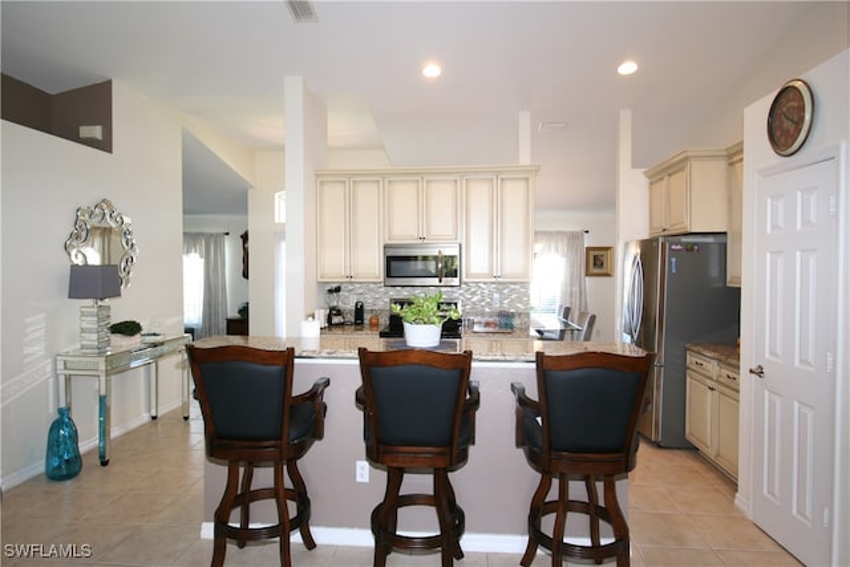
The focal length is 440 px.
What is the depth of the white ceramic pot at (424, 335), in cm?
226.0
